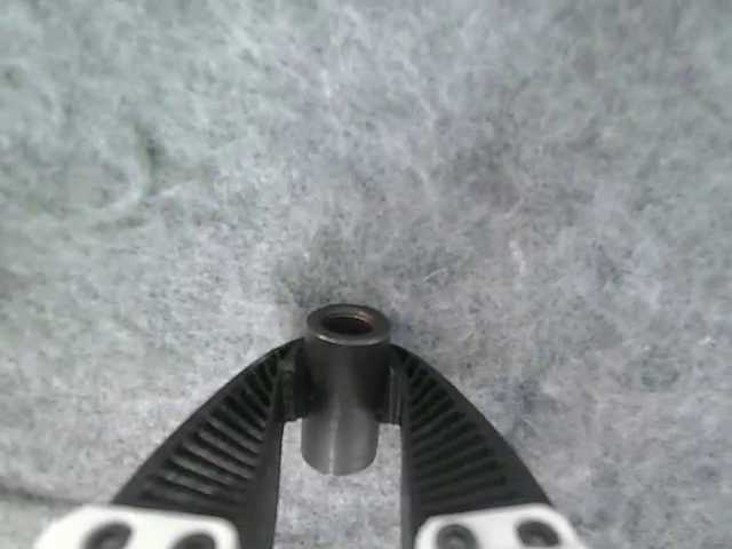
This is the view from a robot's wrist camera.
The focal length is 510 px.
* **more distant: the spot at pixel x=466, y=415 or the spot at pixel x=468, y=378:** The spot at pixel x=468, y=378.
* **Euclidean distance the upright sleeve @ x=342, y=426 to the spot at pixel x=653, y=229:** 79 mm.
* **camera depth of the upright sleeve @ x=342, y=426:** 110 mm.
